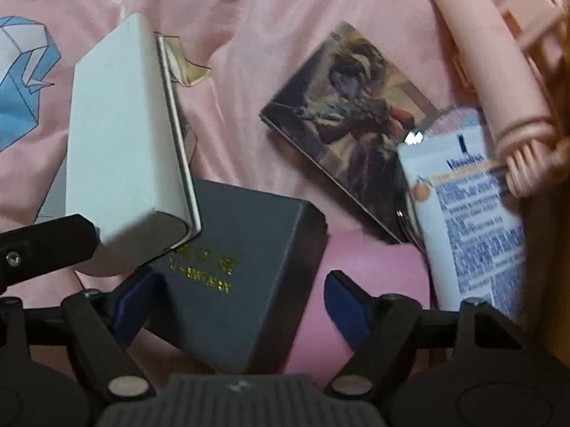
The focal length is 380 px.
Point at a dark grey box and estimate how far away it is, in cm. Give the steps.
Pixel: (247, 276)
Edges: (201, 361), (259, 191)
Apparent size = sqrt((259 - 201)**2 + (361 - 191)**2) = 180 px
Real size ~ 7.1 cm
Distance = focal length * real size / apparent size = 380 * 7.1 / 180 = 15.0 cm
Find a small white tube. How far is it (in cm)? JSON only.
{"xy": [471, 210], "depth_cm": 13.3}
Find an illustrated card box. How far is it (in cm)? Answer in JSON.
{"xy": [349, 118], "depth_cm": 15.4}
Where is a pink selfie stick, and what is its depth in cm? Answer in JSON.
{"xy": [481, 47], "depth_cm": 13.1}
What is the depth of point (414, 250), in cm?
15.1
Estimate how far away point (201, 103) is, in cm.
22.0
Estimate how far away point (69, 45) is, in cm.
24.2
